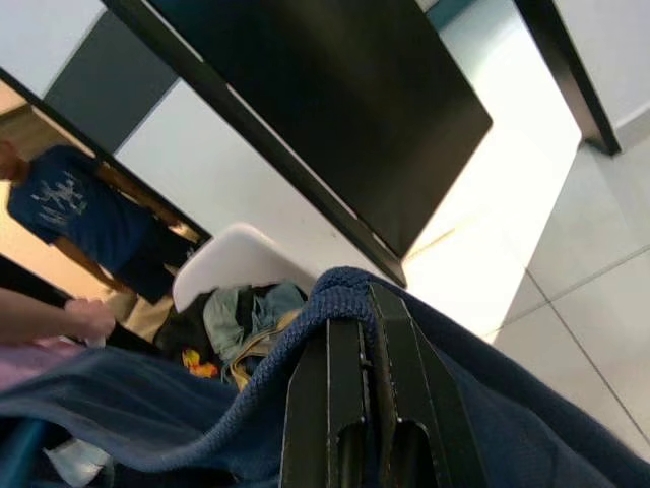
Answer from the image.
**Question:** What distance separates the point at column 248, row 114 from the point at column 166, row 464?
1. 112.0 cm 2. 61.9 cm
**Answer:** 1.

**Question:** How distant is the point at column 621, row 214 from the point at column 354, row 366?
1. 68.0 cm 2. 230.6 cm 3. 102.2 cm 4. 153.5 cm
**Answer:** 3.

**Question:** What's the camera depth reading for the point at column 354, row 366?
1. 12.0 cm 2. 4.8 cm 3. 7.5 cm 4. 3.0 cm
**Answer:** 3.

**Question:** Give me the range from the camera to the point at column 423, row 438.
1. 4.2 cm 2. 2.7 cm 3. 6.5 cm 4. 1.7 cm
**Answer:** 3.

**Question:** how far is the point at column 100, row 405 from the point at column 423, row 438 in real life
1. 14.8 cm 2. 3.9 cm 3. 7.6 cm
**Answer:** 1.

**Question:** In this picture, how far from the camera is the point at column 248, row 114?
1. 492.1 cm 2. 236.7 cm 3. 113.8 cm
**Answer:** 3.

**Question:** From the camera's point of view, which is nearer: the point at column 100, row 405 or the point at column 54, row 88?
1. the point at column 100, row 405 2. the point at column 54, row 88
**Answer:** 1.

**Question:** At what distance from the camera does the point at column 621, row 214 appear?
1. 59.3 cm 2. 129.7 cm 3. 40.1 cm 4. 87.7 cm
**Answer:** 4.

